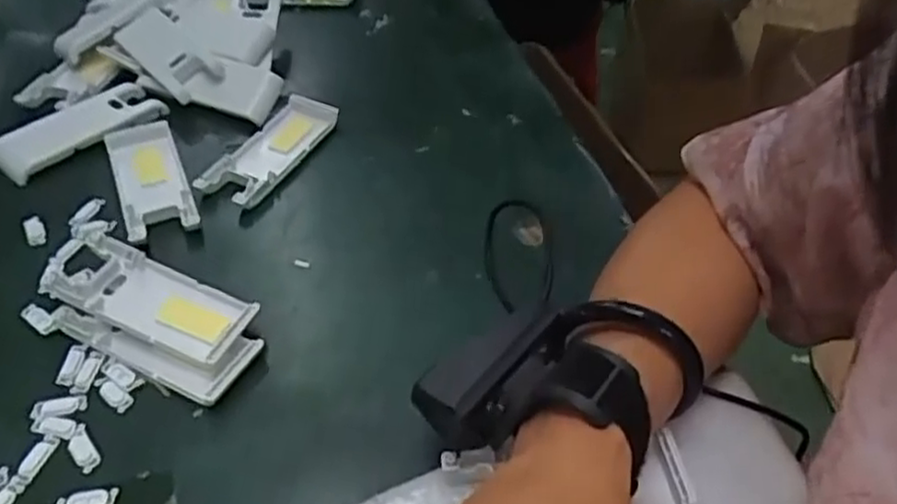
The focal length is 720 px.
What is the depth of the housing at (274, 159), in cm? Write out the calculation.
Edges: (202, 196), (313, 99)
Real size ≈ 9.7 cm
Apparent size = √((313 − 202)² + (196 − 99)²) = 147 px
Distance from the camera = focal length × real size / apparent size = 720 × 9.7 / 147 = 47.5 cm
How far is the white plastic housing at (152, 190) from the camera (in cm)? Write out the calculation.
Edges: (114, 131), (144, 243)
Real size ≈ 7.4 cm
Apparent size = √((144 − 114)² + (243 − 131)²) = 116 px
Distance from the camera = focal length × real size / apparent size = 720 × 7.4 / 116 = 45.9 cm
